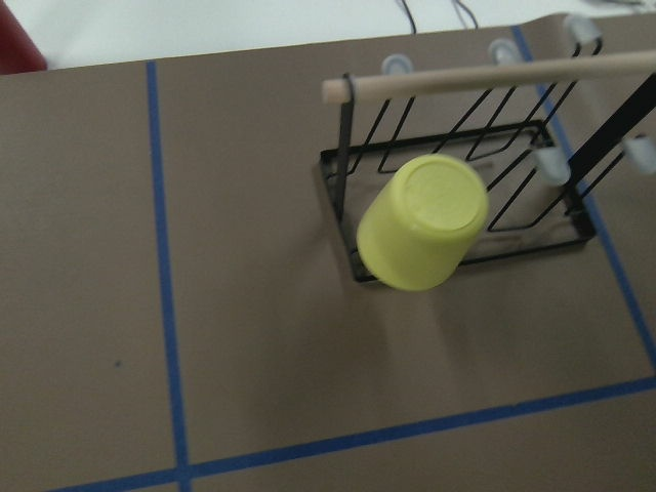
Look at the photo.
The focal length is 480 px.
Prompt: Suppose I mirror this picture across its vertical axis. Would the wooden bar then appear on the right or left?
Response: Left

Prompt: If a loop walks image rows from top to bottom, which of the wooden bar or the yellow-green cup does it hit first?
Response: The wooden bar

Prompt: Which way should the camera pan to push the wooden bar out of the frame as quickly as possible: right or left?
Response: Left

